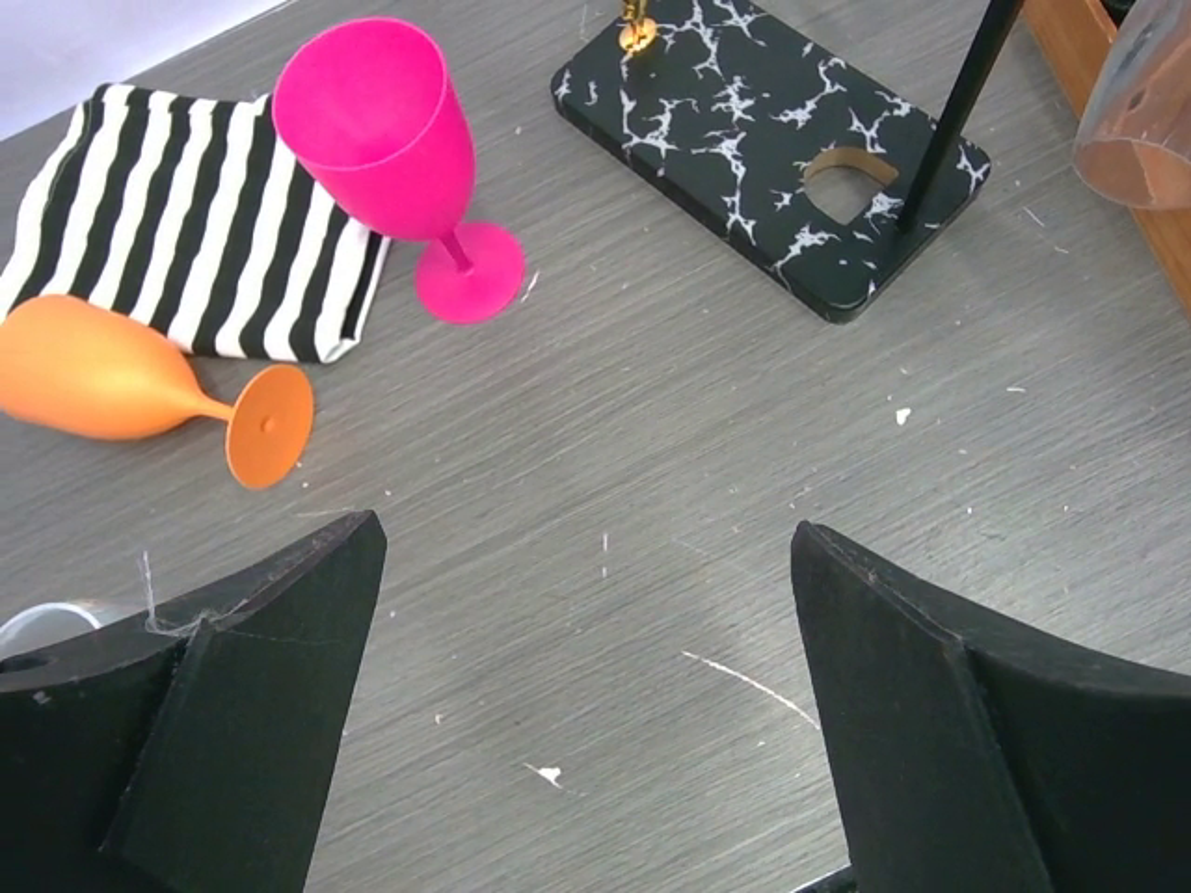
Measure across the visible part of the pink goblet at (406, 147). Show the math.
Physical size ≈ 17.9 cm
Endpoints: (313, 40), (522, 280)
Size in the image = √((522 - 313)² + (280 - 40)²) = 318 px
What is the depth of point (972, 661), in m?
0.080
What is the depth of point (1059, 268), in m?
0.426
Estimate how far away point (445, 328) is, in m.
0.471
